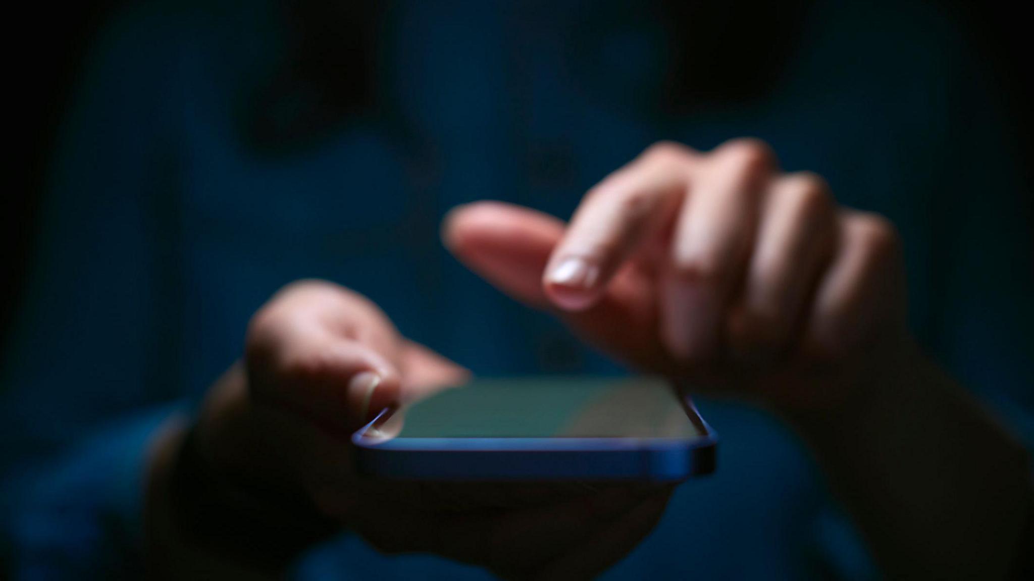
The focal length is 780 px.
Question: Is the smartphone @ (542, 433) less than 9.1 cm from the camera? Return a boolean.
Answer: False

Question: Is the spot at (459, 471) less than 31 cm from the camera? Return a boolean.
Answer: True

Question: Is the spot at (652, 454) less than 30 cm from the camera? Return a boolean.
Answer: True

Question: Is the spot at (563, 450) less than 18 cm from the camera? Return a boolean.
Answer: True

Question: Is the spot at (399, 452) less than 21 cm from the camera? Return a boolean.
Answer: True

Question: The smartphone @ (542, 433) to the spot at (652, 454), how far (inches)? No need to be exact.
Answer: 1 in.

